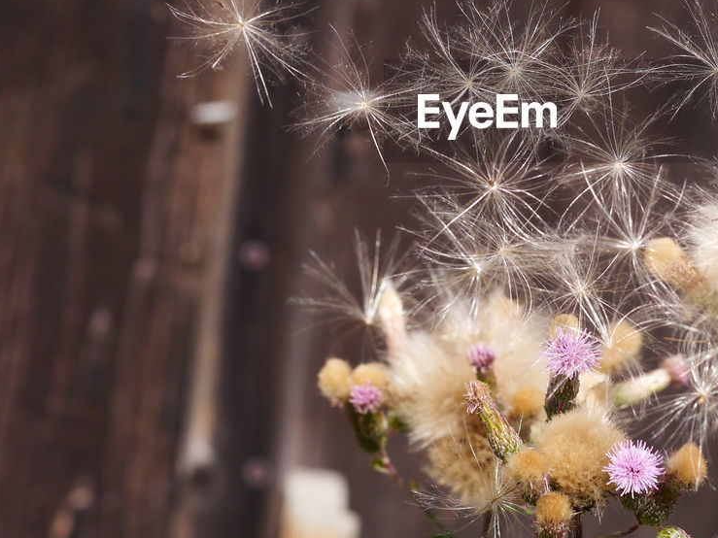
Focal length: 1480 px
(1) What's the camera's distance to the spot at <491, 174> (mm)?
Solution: Somewhere near 356mm.
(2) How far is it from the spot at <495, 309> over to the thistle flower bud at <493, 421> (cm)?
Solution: Just about 3.5cm.
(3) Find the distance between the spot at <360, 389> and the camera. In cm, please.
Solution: 35.8cm.
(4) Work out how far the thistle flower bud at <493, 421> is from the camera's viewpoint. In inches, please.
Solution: 12.9in from the camera.
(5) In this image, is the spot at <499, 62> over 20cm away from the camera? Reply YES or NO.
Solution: YES
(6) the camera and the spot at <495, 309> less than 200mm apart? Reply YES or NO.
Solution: NO
